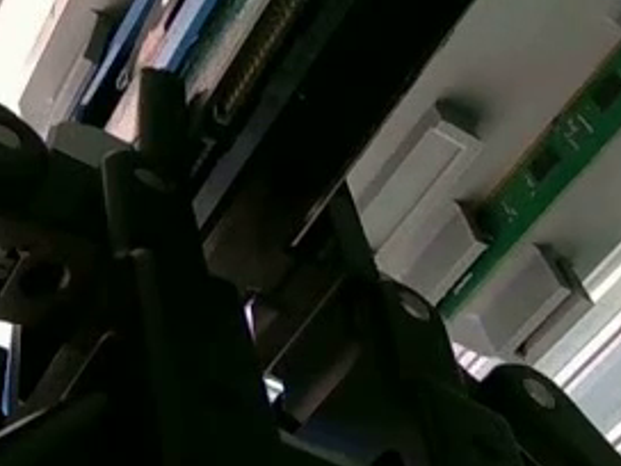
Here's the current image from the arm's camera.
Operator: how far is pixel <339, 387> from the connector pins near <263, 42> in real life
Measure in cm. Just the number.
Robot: 5.0
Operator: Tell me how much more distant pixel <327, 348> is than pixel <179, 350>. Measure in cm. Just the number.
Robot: 4.3
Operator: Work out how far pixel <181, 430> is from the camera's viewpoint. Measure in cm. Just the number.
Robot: 7.8
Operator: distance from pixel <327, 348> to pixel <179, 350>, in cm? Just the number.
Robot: 4.6
